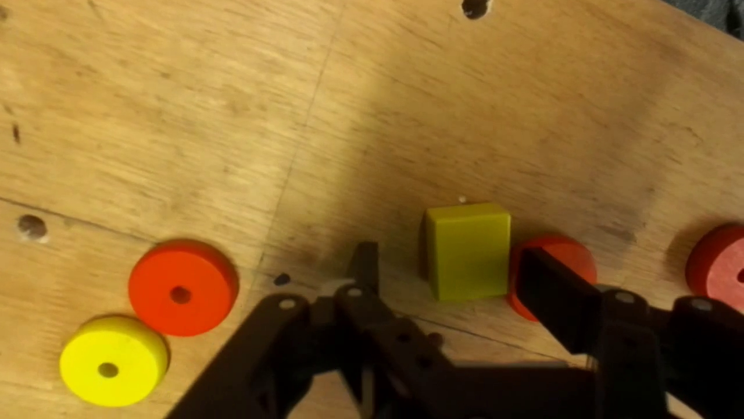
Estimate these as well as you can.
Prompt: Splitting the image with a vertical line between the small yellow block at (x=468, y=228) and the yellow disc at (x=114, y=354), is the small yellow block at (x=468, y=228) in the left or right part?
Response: right

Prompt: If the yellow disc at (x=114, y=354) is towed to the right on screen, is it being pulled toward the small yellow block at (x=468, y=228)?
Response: yes

